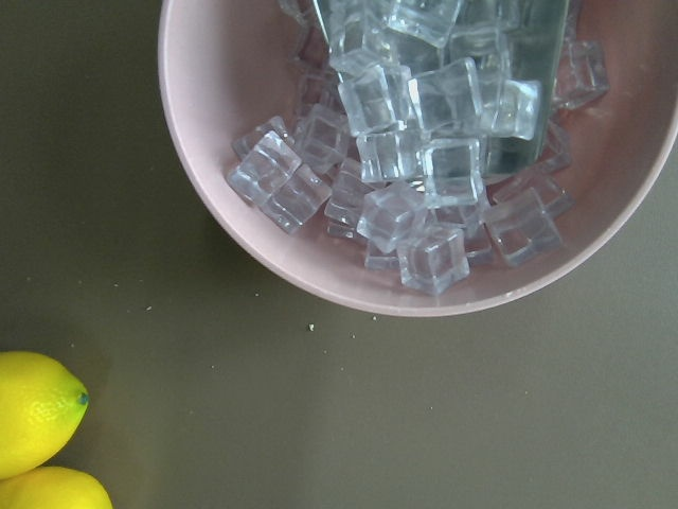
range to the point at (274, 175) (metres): 0.21
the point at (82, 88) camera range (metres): 0.30
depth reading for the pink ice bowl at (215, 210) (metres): 0.19
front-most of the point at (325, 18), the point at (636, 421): point at (325, 18)
